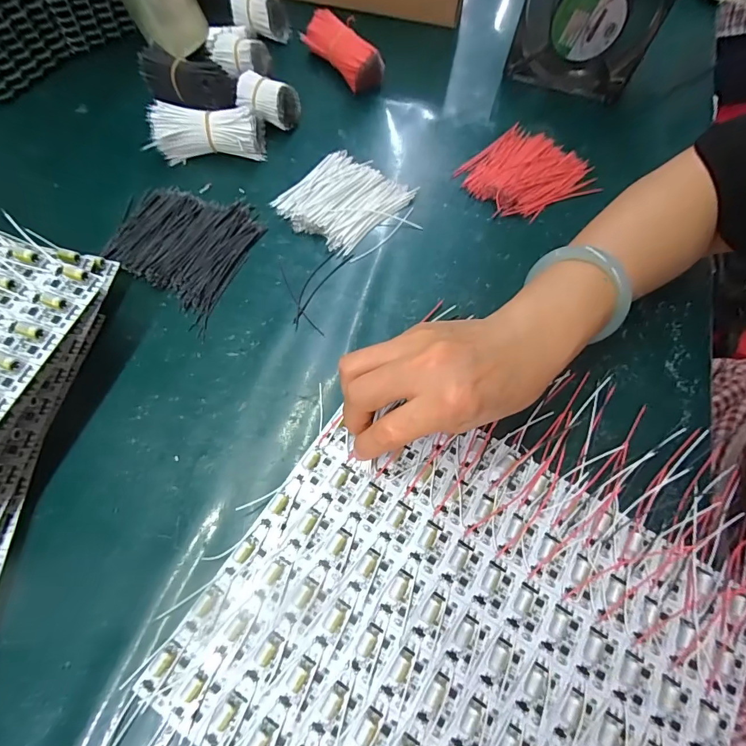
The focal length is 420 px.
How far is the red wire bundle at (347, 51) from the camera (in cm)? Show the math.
Edges: (311, 18), (380, 85)
Physical size ≈ 9.6 cm
Size in the image = √((380 − 311)² + (85 − 18)²) = 96 px
Distance from the camera = focal length × physical size / size in the image = 420 × 9.6 / 96 = 42.0 cm
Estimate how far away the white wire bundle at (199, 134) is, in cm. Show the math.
Edges: (150, 136), (264, 130)
Physical size ≈ 10.1 cm
Size in the image = √((264 − 150)² + (136 − 130)²) = 114 px
Distance from the camera = focal length × physical size / size in the image = 420 × 10.1 / 114 = 37.2 cm
